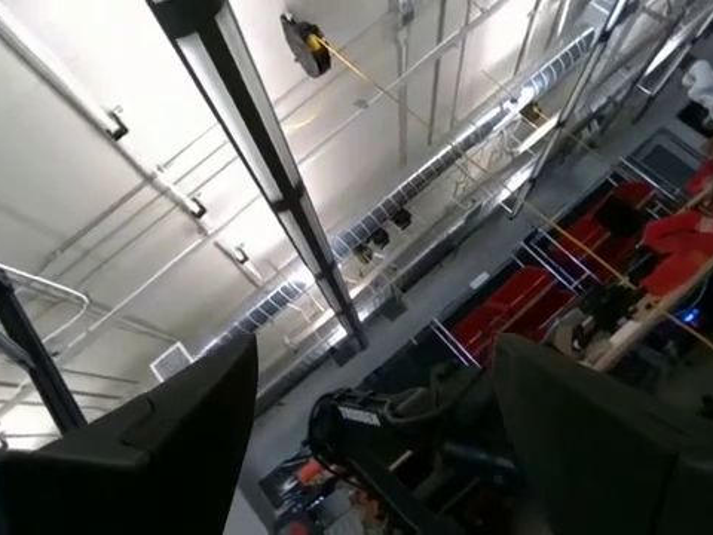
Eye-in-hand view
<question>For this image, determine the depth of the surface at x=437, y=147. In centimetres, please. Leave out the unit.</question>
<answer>431</answer>
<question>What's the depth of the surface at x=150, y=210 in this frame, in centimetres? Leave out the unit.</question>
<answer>290</answer>
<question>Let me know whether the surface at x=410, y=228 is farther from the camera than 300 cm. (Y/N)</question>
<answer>Y</answer>
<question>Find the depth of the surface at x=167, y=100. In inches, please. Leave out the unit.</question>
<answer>96</answer>
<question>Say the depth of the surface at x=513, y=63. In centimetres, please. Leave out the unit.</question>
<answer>443</answer>
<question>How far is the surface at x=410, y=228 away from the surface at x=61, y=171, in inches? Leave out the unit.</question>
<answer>136</answer>
